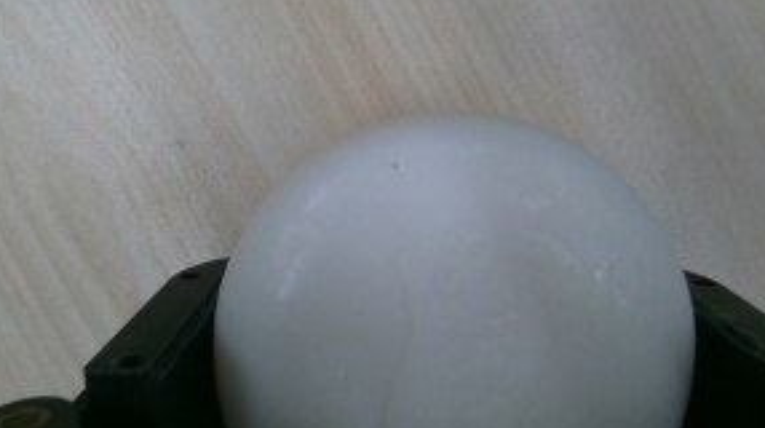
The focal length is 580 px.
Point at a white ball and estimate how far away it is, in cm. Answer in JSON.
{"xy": [456, 327], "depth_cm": 6.7}
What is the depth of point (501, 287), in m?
0.067
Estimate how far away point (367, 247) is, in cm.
6.8
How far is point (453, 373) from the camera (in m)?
0.067
